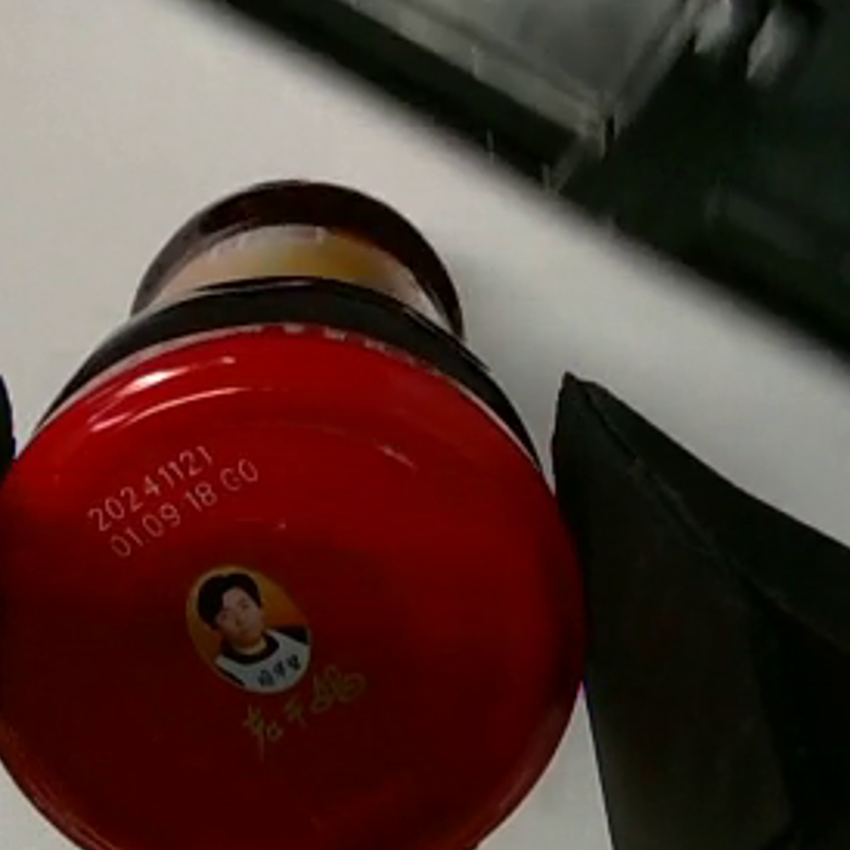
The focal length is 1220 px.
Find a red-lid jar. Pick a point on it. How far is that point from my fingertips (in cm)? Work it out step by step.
Where the fingertips would meet: pixel (284, 405), depth ≈ 14.9 cm
Red-lid jar: pixel (277, 600), depth ≈ 11.6 cm
Ahead = object depth − fingertip depth = 11.6 − 14.9 = -3.3 cm
Right of the fingertips ≈ 0.1 cm
Down from the fingertips ≈ 1.5 cm
Distance = √(ahead² + right² + down²) = √((-3.3)² + 0.1² + 1.5²) = 3.6 cm
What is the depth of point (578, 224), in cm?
31.2
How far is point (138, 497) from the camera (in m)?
0.113
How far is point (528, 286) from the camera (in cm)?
31.6
